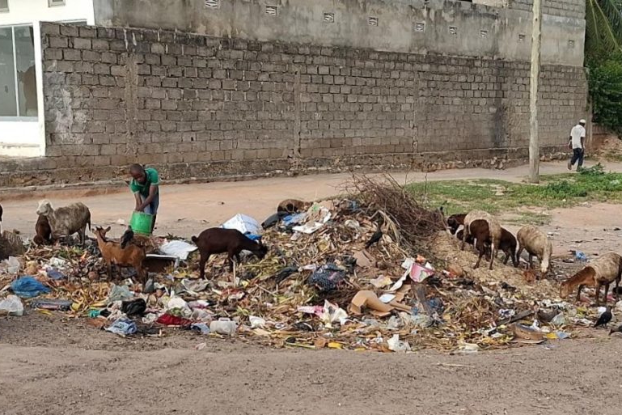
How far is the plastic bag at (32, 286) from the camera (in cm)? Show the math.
Edge pixels: (9, 287), (49, 288)
Real size ≈ 36.2 cm
Size in pixels = √((49 - 9)² + (288 - 287)²) = 40 px
Focal length ≈ 760 px
Distance from the camera = focal length × real size / size in pixels = 760 × 36.2 / 40 = 687.8 cm
